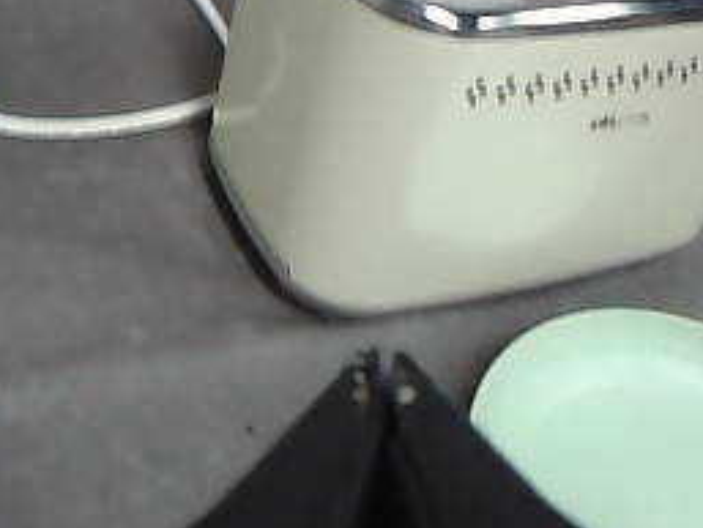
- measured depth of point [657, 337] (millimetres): 572
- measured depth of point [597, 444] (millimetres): 539
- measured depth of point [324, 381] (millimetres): 542
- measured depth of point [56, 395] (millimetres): 509
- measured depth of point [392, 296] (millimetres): 551
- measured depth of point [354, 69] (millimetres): 461
